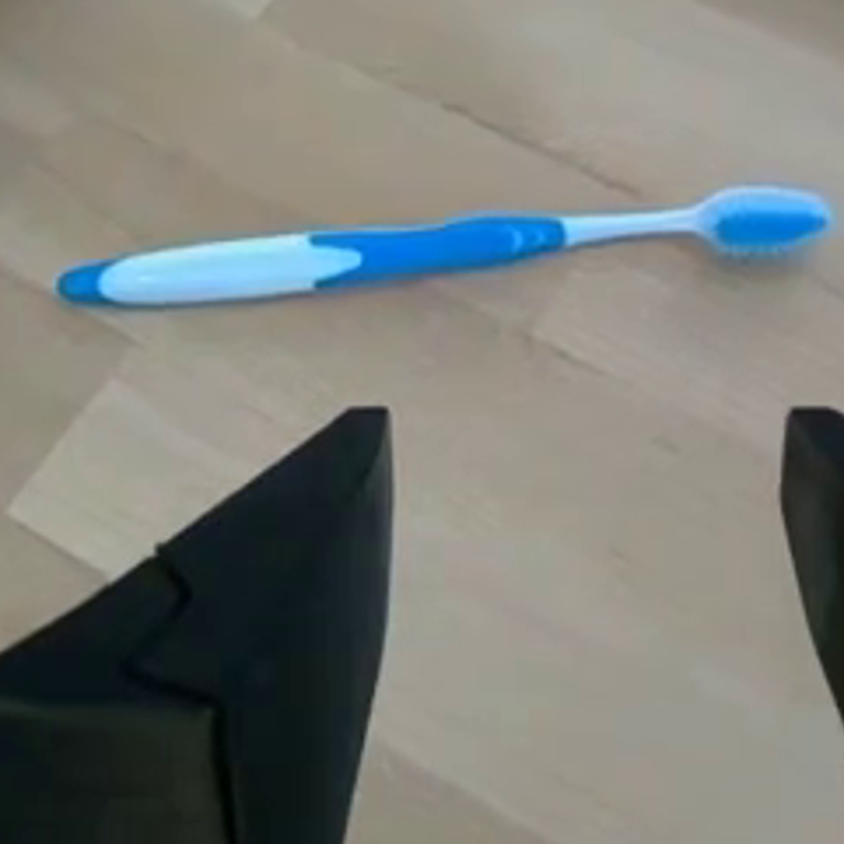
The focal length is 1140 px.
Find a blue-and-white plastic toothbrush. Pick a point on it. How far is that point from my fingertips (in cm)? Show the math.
Where the fingertips would meet: pixel (605, 457), depth ≈ 10.9 cm
Blue-and-white plastic toothbrush: pixel (754, 218), depth ≈ 26.7 cm
Ahead = object depth - fingertip depth = 26.7 - 10.9 = 15.8 cm
Right of the fingertips ≈ 5.0 cm
Down from the fingertips ≈ -2.9 cm
Distance = √(ahead² + right² + down²) = √(15.8² + 5.0² + (-2.9)²) = 16.8 cm
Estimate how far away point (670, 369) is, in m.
0.26
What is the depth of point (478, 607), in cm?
23.6
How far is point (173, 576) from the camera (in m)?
0.07
